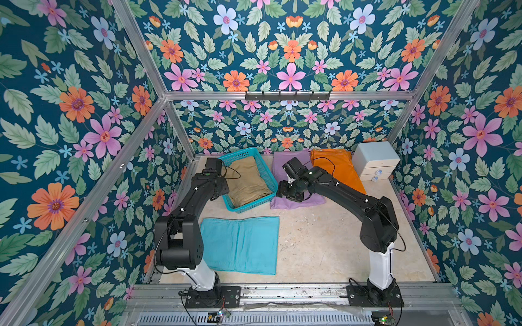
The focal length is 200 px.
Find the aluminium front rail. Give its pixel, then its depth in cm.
(155, 304), 73.9 cm
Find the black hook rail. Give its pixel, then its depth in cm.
(279, 97), 94.0 cm
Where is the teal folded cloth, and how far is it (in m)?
(249, 245), 0.862 m
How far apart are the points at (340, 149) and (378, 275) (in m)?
0.78
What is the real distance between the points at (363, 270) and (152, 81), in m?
1.22
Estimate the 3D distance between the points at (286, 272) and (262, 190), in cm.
38.6
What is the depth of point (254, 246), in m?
0.86
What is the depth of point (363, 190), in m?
1.05
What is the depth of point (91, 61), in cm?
61.0
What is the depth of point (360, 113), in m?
1.05
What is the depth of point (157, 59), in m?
0.84
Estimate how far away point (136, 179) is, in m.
0.80
